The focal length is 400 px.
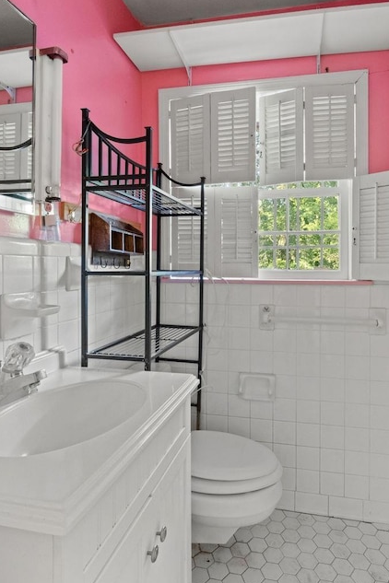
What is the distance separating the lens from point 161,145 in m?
2.25

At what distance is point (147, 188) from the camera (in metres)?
1.42

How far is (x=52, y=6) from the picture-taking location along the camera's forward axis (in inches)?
56.1

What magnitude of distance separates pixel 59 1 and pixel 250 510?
6.73 feet

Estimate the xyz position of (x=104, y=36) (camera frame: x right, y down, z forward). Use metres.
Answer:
(-0.41, -1.19, 1.81)

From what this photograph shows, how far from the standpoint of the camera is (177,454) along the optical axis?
122cm

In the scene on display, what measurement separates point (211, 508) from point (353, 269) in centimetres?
127

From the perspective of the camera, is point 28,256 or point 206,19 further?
point 206,19

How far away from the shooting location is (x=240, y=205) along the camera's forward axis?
2.16 m

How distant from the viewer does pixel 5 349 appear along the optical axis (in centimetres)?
127

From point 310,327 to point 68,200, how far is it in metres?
1.30

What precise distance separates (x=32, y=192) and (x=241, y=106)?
4.14 ft

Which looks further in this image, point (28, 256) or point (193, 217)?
point (193, 217)

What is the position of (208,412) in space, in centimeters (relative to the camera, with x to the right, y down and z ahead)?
(9, 65, 226)

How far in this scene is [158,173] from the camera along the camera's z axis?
2.10m

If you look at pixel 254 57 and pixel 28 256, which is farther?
pixel 254 57

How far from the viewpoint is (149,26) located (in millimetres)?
2174

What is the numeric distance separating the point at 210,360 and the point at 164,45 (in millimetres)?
1651

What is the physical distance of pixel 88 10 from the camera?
1.66 meters

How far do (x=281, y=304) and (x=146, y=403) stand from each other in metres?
1.17

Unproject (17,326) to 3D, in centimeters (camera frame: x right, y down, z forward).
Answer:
(-54, 10, 131)
